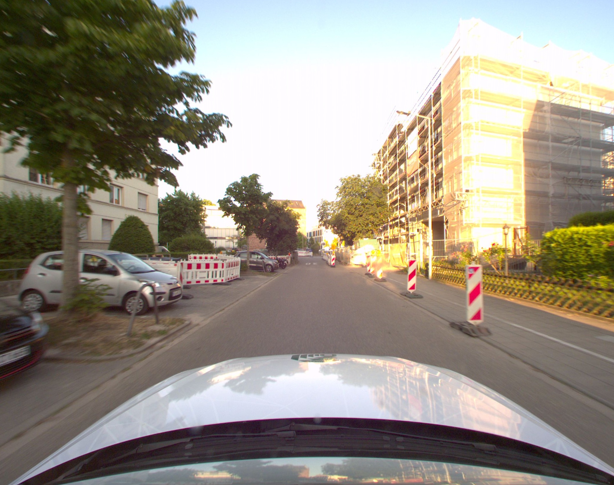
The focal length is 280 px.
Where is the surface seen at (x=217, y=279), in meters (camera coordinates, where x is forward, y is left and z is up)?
(12.64, 4.04, -1.67)

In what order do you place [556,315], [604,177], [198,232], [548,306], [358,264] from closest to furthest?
[556,315]
[548,306]
[604,177]
[358,264]
[198,232]

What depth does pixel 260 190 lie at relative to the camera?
18.9 metres

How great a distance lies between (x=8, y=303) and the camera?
12.1ft

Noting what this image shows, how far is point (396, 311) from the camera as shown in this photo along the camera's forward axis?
699cm

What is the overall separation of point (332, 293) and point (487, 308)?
4.80 metres

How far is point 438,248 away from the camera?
2669 cm

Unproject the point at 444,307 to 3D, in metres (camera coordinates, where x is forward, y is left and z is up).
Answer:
(7.41, -3.71, -1.72)

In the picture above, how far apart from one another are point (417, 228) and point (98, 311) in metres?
27.0

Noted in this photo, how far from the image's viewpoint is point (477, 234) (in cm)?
1735

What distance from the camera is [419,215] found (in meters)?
27.2

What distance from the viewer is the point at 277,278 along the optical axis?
16677 mm

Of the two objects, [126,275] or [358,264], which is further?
[358,264]

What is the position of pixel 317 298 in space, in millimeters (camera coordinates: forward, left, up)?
(8800, -320, -1774)

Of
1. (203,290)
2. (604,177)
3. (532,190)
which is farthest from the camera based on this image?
(604,177)

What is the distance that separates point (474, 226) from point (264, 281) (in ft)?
45.6

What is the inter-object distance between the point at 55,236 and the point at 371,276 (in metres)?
15.0

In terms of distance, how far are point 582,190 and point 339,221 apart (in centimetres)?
1943

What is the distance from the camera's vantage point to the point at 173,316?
6420mm

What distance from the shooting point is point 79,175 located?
17.5 ft

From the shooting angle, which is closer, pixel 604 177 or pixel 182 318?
pixel 182 318

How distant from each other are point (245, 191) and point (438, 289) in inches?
499

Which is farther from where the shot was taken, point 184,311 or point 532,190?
point 532,190
